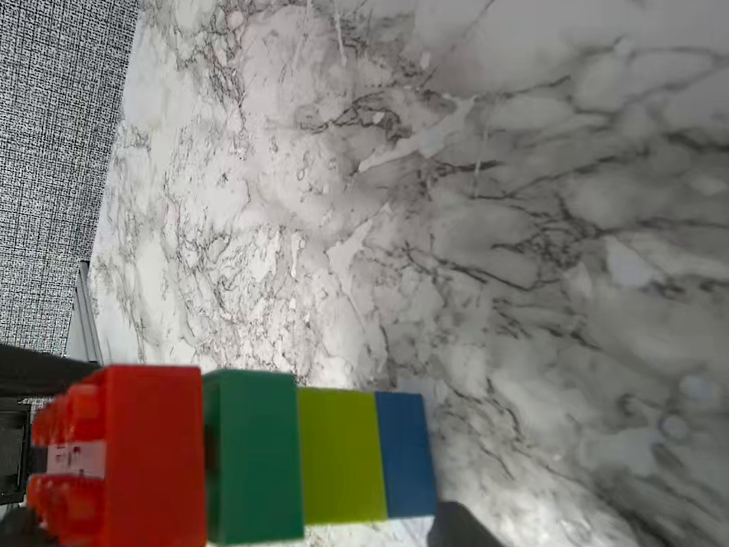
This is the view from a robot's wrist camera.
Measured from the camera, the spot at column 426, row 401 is 16 centimeters away.
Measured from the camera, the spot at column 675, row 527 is 11 centimeters away.
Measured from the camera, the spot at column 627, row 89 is 13 centimeters away.
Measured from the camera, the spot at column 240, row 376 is 10 centimeters away.
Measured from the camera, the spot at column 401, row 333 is 17 centimeters away.
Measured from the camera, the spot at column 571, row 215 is 13 centimeters away.
